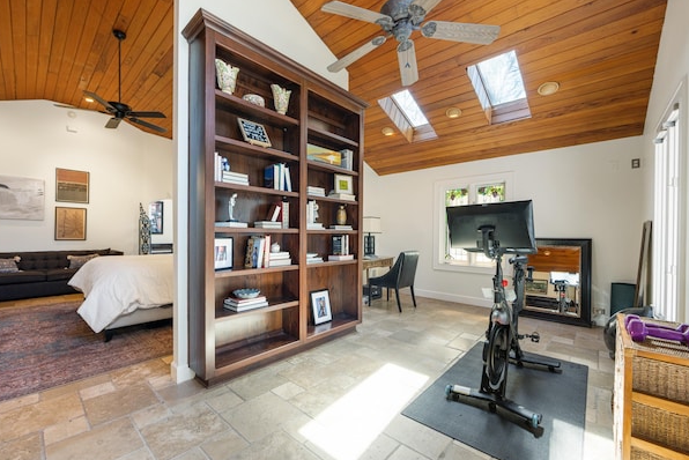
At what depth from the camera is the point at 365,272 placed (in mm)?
5188

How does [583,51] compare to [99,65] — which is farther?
[99,65]

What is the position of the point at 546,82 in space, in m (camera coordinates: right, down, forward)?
(2.16, -1.58, 3.22)

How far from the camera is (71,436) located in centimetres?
149

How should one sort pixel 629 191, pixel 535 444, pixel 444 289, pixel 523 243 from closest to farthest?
pixel 535 444 < pixel 523 243 < pixel 629 191 < pixel 444 289

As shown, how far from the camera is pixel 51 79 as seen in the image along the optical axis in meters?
4.48

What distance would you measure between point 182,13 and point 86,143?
209 inches

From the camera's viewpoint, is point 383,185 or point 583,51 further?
point 383,185

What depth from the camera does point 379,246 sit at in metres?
5.89

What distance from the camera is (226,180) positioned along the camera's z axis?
2.18 meters

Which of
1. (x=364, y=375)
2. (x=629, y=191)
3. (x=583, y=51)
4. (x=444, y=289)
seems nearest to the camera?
(x=364, y=375)

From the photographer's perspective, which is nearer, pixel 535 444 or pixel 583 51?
pixel 535 444

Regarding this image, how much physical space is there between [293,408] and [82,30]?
465 cm

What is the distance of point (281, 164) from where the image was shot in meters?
2.57

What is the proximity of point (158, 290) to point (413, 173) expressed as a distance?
430cm

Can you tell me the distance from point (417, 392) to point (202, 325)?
5.22 ft

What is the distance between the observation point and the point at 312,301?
2963 mm

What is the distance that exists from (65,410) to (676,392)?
3.05 meters

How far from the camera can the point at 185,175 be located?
6.93 ft

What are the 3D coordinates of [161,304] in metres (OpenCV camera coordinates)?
(-1.94, 0.79, 2.98)

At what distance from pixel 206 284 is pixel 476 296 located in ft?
13.3

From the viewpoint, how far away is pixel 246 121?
2392 mm

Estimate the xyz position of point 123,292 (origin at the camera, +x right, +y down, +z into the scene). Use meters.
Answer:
(-2.18, 0.62, 2.77)
